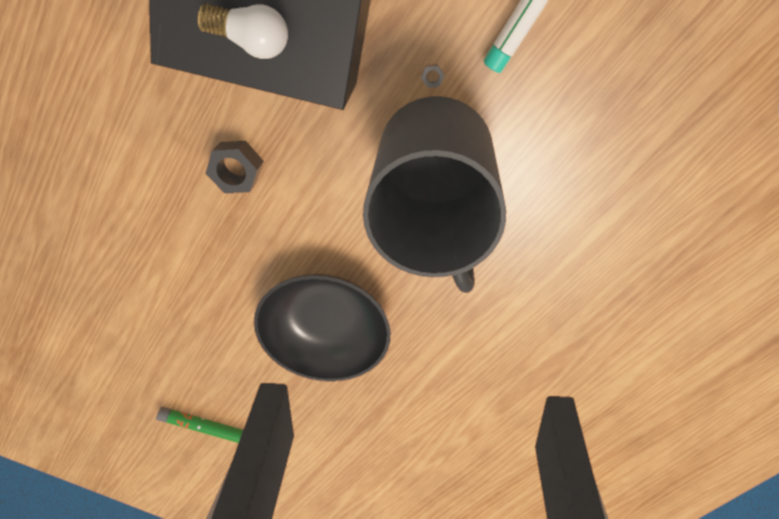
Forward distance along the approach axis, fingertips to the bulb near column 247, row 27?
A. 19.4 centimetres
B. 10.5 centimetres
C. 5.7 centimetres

A.

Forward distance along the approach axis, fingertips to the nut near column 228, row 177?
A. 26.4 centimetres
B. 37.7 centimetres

A.

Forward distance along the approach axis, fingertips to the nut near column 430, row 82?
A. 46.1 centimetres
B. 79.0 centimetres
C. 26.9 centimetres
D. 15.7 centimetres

C.

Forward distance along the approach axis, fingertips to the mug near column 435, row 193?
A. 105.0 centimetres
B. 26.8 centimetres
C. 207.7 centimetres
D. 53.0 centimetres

B.

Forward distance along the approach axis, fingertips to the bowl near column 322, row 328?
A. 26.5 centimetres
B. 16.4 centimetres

A.

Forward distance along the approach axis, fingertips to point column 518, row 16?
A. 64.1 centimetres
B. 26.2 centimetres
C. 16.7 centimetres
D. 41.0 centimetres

B.

